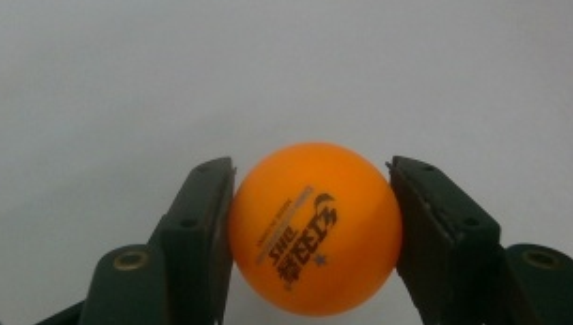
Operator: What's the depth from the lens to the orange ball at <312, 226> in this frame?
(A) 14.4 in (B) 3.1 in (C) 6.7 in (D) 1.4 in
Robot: B
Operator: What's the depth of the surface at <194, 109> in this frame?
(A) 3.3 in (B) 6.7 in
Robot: B
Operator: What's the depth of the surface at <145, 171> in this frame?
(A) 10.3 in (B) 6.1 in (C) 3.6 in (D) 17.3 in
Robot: B
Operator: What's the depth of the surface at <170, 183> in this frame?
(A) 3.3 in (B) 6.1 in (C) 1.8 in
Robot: B
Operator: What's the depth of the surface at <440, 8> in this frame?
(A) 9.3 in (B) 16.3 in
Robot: A
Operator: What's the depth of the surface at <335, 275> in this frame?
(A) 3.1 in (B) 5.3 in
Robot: A
